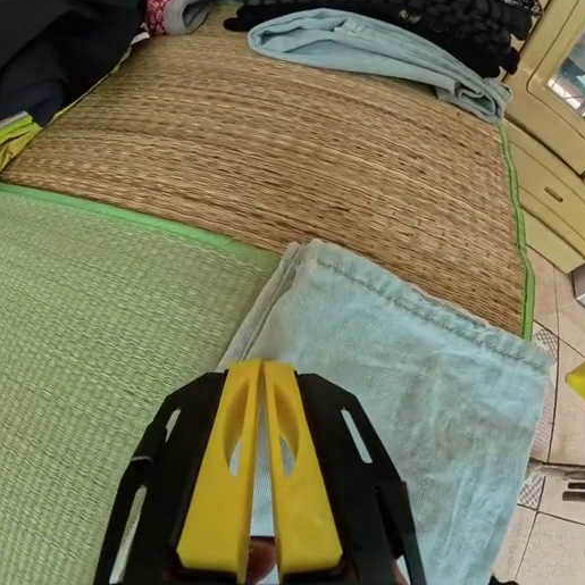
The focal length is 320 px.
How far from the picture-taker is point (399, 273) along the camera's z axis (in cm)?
29.0

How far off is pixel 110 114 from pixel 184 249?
27.2 centimetres

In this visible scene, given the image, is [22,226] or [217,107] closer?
[22,226]

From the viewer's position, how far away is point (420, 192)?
0.346m

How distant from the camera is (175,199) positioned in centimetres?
30.1

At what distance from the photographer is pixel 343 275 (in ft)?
0.843

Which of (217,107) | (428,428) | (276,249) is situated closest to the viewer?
(428,428)

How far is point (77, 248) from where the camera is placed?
0.263 metres

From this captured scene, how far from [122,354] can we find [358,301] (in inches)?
7.51

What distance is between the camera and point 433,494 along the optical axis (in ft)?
0.625

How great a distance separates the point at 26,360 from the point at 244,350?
0.632 feet

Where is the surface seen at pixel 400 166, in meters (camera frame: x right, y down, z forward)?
(0.126, -0.151, 0.361)

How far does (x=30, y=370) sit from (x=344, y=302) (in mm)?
269

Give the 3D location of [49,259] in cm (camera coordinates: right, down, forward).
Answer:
(-22.8, -4.5, 25.4)

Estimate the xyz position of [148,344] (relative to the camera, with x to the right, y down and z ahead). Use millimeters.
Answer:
(-112, 37, 231)

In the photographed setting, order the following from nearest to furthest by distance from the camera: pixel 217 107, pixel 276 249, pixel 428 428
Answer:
pixel 428 428
pixel 276 249
pixel 217 107

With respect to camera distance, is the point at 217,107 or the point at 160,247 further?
the point at 217,107

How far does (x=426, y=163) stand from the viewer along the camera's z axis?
0.373 meters

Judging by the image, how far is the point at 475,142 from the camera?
0.423 metres

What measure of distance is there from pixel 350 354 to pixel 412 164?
0.862 ft

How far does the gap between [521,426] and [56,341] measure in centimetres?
40.5

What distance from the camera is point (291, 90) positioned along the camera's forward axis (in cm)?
41.1

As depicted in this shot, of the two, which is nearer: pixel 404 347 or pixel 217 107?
pixel 404 347
